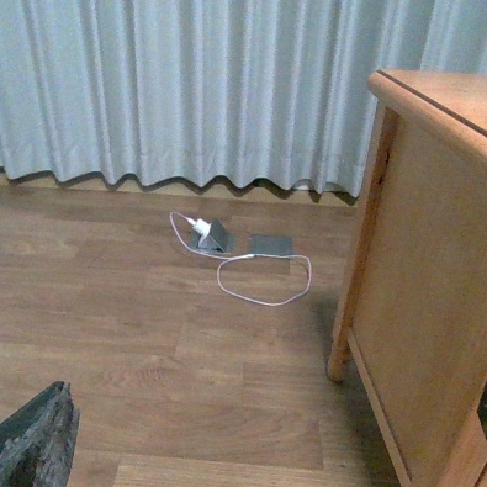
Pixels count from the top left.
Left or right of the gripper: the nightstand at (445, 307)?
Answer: Right.
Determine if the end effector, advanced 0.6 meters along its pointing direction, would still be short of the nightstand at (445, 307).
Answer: No.
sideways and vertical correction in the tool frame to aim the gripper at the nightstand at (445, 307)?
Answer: 0.206 meters right and 0.170 meters down.
